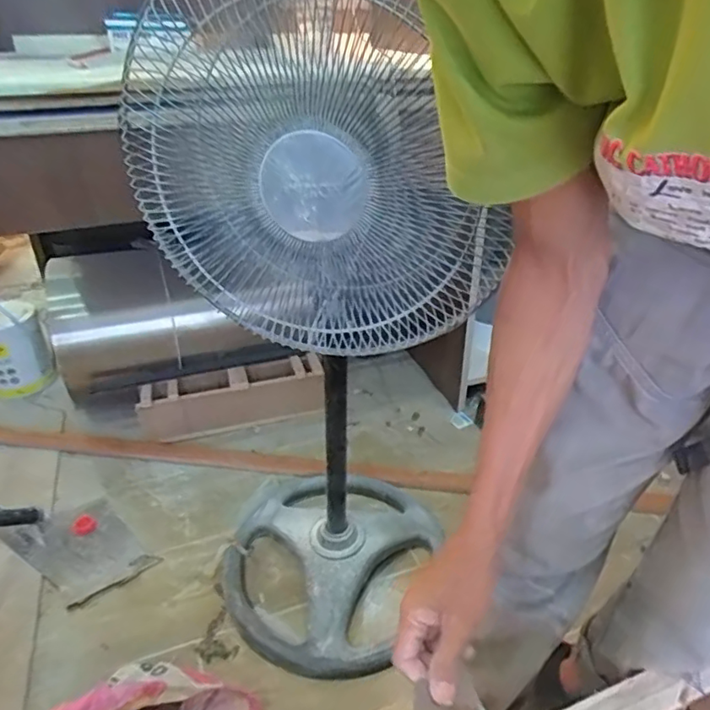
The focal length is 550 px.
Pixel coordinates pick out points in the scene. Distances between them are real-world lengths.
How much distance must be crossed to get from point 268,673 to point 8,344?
3.012ft

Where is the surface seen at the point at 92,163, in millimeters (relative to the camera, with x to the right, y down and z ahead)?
(-411, -301, 866)

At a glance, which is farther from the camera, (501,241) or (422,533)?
(422,533)

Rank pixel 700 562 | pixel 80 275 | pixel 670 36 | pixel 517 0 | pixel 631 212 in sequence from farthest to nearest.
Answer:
pixel 80 275 → pixel 700 562 → pixel 631 212 → pixel 517 0 → pixel 670 36

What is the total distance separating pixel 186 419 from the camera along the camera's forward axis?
1.311 meters

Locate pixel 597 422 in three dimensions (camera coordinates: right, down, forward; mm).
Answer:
(215, 60, 490)

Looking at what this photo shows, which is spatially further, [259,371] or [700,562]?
[259,371]

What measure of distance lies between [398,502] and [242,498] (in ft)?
1.072

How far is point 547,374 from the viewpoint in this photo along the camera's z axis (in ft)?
1.448

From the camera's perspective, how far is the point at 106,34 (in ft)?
3.827

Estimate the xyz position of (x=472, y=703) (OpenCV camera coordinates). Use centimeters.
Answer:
(9.6, 28.5, 46.0)

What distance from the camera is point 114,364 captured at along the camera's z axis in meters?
1.313

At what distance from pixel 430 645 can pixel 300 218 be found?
1.323 feet

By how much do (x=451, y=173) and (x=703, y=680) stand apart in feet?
1.616

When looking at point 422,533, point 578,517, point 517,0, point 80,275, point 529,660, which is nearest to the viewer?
point 517,0

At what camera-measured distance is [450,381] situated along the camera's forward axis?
1461mm

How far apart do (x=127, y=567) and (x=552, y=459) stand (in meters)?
0.837

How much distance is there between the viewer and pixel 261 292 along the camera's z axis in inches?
26.61

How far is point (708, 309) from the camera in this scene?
41.3cm

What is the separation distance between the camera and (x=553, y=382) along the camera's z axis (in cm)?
44.4

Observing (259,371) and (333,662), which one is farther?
(259,371)

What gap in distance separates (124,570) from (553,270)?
0.941m

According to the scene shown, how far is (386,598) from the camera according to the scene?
3.242 ft
